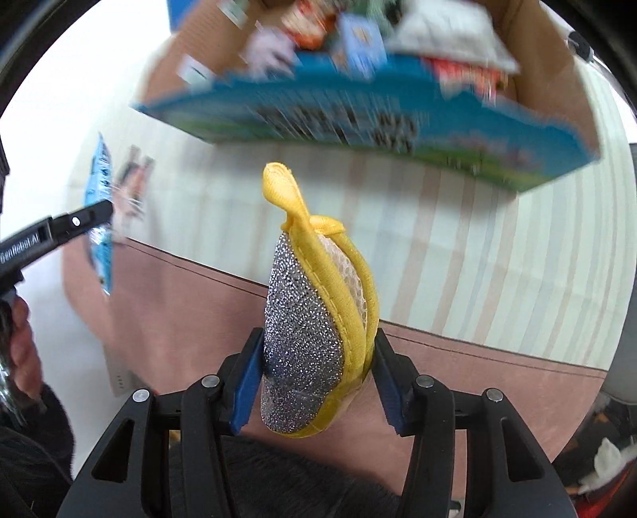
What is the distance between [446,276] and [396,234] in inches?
2.21

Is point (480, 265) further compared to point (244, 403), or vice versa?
point (480, 265)

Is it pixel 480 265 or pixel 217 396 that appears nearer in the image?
pixel 217 396

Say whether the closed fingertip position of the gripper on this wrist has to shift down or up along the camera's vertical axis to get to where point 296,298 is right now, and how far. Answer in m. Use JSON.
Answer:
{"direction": "up", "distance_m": 0.026}

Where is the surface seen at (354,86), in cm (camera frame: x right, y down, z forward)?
(1.8, -8.9, 9.4)

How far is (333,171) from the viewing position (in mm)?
202

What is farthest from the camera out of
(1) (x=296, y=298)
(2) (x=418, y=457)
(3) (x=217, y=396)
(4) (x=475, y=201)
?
(4) (x=475, y=201)

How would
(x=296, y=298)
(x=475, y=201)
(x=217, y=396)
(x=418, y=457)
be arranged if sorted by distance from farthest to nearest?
1. (x=475, y=201)
2. (x=296, y=298)
3. (x=217, y=396)
4. (x=418, y=457)

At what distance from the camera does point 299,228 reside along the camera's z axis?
0.276 ft

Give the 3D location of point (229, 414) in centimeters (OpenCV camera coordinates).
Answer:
(-2.8, 4.6, 6.4)

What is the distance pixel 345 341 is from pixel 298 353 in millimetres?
21

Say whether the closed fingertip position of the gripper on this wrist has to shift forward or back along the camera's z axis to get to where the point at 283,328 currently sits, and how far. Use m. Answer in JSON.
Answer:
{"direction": "back", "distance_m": 0.033}

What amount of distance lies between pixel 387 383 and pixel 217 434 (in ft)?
0.202

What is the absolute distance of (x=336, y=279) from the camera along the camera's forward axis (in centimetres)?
8.8

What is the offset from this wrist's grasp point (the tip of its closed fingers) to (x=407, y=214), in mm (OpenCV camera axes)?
(73, -81, 62)

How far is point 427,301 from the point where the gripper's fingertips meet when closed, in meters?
0.113

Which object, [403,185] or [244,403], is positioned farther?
[403,185]

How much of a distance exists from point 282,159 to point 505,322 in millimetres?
260

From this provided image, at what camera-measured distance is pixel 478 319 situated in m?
0.182

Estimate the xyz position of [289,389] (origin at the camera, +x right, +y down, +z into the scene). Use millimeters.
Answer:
(-13, 54, 101)

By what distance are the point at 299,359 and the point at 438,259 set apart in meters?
0.149

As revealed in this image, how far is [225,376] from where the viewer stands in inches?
3.15

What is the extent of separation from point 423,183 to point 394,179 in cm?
2.5

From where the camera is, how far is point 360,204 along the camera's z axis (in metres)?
0.199

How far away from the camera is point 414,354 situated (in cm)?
20.5

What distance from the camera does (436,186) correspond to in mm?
183

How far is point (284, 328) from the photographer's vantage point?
0.096 meters
